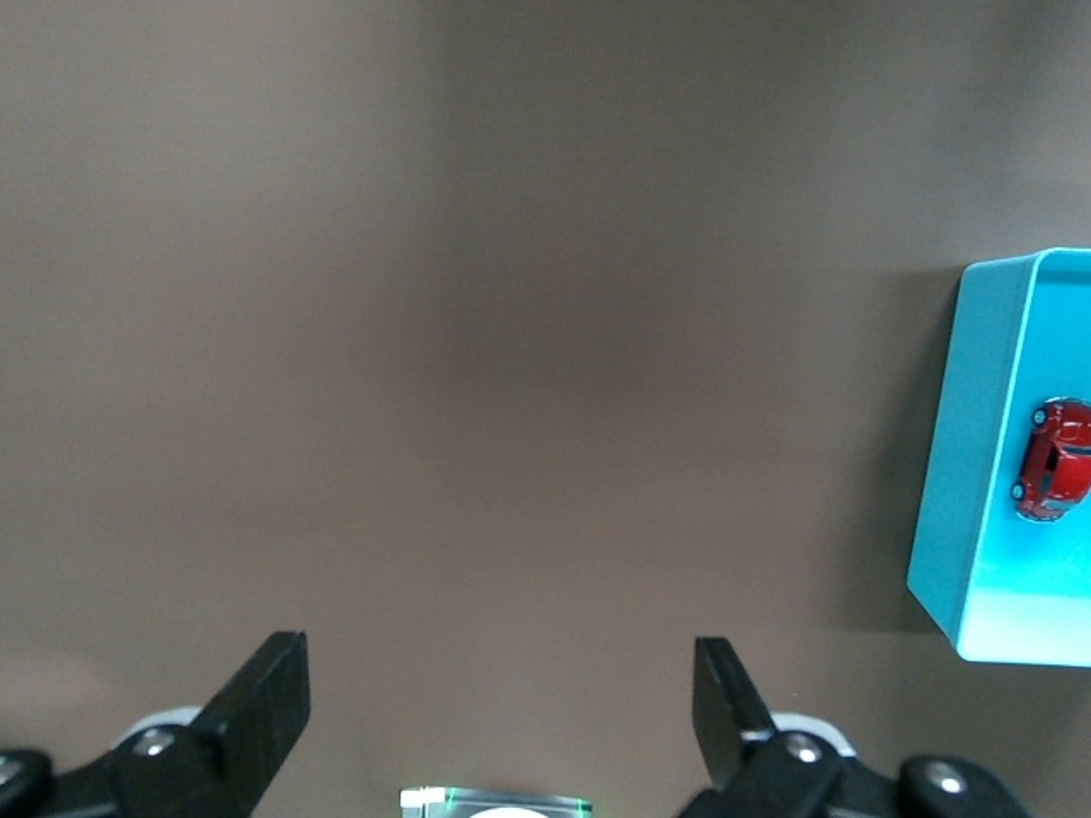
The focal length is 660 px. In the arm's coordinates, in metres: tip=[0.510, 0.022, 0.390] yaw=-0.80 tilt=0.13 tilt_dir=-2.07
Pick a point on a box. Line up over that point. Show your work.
Box: at (977, 512)
Going straight down, the gripper lands at: (512, 373)
Gap right in the image: about 0.319 m
Gap up in the image: about -0.082 m
Image right, in the arm's axes = (cos(yaw), sin(yaw)) = (cos(-0.80), sin(-0.80)) = (0.697, -0.717)
Image up, in the arm's axes = (-sin(yaw), cos(yaw)) = (0.717, 0.697)
Move = gap right * image right + gap up * image up = 0.319 * (0.697, -0.717) + (-0.082) * (0.717, 0.697) = (0.164, -0.286) m
Goal = tip + move = (0.510, 0.022) + (0.164, -0.286) = (0.674, -0.264) m
Distance to move = sqrt(0.164^2 + (-0.286)^2) = 0.330 m
Already lined up (within 0.02 m)? 0.330 >= 0.02, so no
